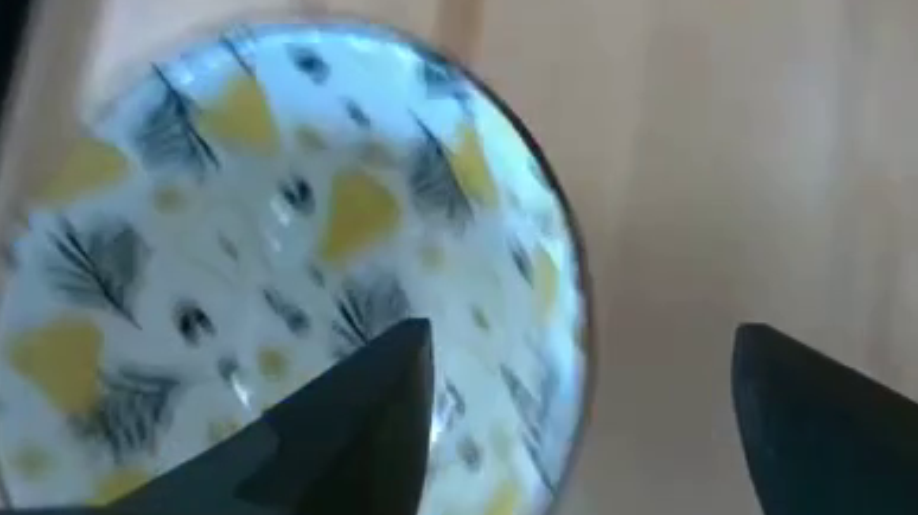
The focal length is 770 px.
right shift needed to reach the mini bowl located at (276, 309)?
no
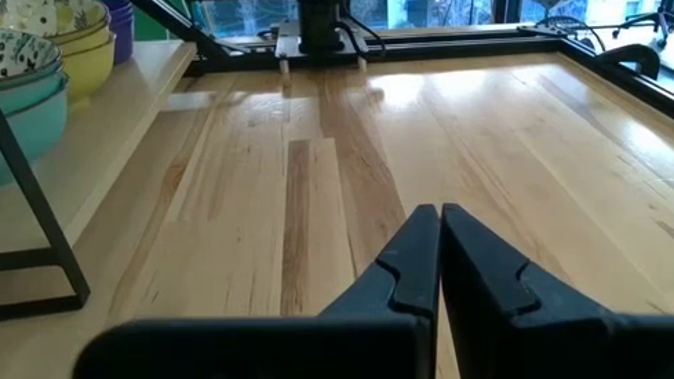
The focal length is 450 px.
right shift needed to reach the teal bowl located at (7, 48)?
no
